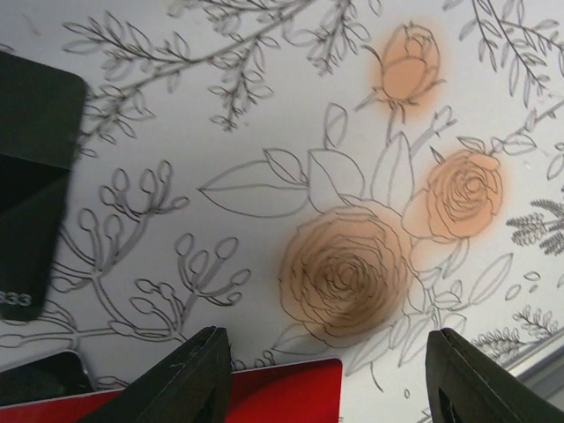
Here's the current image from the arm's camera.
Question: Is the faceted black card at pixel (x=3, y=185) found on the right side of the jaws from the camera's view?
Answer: No.

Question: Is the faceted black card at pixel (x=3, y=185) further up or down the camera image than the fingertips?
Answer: Up.

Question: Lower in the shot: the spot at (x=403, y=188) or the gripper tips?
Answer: The gripper tips.

